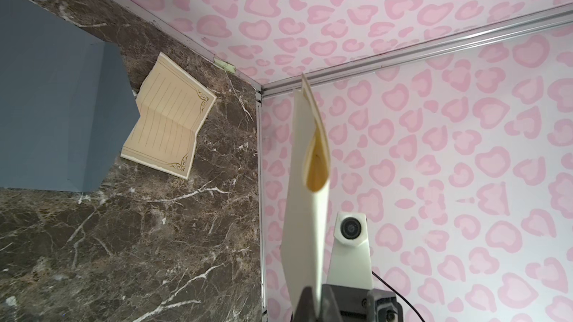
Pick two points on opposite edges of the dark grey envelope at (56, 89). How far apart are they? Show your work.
Actual size ≈ 21.8 cm
Edge pixels: (51, 189), (61, 18)
Apparent size = √((61 - 51)² + (189 - 18)²) = 171 px
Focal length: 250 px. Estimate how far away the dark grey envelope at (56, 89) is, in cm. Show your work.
Distance from the camera = focal length · actual size / apparent size = 250 · 21.8 / 171 = 31.9 cm
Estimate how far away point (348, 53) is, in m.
0.67
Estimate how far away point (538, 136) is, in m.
0.55
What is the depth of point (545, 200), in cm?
54.5
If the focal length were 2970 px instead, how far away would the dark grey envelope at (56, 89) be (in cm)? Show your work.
Distance from the camera = focal length · actual size / apparent size = 2970 · 21.8 / 171 = 378.6 cm
